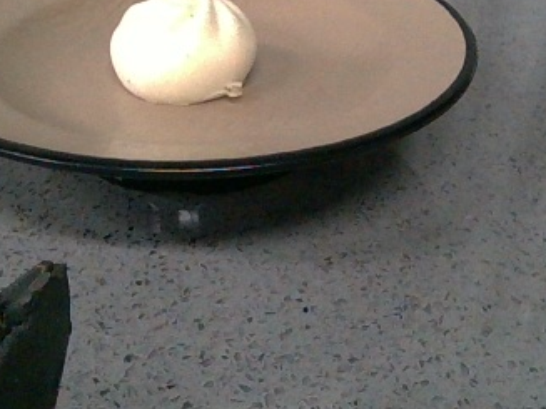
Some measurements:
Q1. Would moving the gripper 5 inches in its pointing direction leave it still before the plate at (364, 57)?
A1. Yes.

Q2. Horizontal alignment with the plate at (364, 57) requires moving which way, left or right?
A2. Hmm, right.

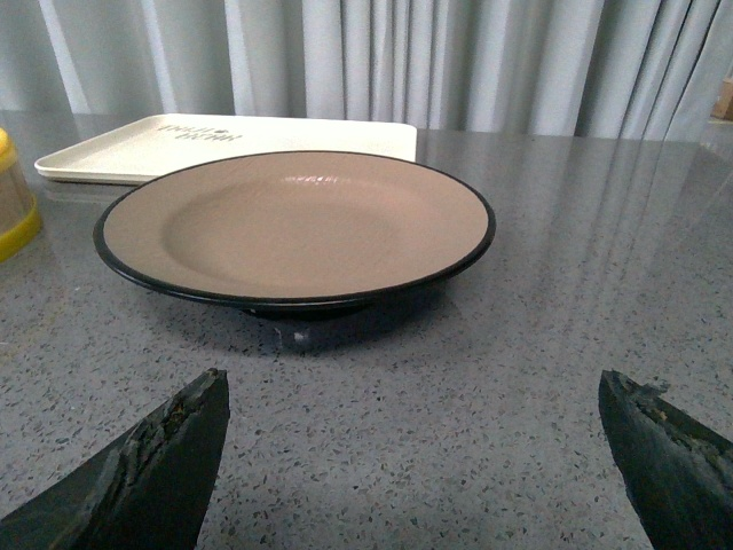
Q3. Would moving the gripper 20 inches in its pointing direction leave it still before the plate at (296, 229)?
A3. No.

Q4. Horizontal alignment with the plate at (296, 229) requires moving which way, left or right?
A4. Hmm, left.

